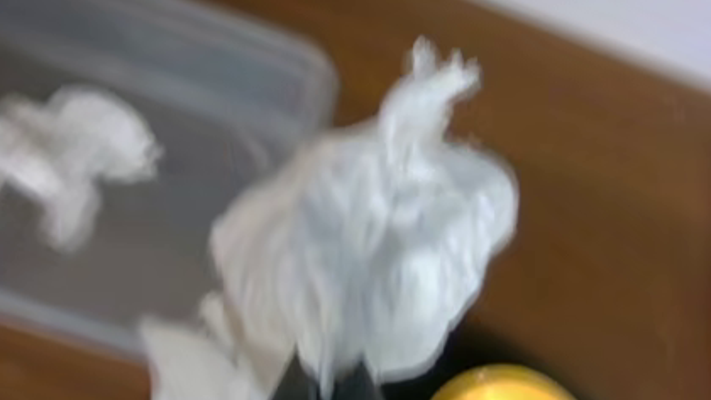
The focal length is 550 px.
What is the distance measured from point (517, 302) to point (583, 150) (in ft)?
0.487

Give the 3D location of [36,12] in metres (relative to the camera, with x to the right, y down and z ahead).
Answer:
(-0.214, -0.126, 0.354)

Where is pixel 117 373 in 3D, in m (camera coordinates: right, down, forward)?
(-0.142, 0.104, 0.326)

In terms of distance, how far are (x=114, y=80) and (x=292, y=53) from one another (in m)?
0.155

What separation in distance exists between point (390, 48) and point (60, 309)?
12.26 inches

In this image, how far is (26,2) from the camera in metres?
0.344

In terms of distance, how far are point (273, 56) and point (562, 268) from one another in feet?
0.853

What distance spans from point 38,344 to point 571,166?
1.317ft

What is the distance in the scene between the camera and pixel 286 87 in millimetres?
348

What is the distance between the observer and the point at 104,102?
0.348 metres

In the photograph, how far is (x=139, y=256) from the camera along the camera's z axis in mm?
348

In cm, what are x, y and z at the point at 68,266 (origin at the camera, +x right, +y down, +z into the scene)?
(-17.9, 4.2, 33.6)

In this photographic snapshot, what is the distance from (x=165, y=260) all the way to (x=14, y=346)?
0.098 m

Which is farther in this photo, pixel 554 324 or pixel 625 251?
pixel 625 251

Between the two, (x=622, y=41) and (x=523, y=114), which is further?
(x=622, y=41)

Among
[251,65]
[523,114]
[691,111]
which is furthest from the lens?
[691,111]

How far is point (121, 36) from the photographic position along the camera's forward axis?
13.90 inches

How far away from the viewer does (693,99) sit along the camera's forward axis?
506 millimetres

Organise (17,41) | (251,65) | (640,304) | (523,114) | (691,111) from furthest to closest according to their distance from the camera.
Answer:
1. (691,111)
2. (523,114)
3. (640,304)
4. (17,41)
5. (251,65)

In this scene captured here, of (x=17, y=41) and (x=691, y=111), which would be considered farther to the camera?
(x=691, y=111)

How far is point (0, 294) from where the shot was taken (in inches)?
12.74

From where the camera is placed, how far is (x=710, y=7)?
0.465 m

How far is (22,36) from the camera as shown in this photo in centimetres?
37.9
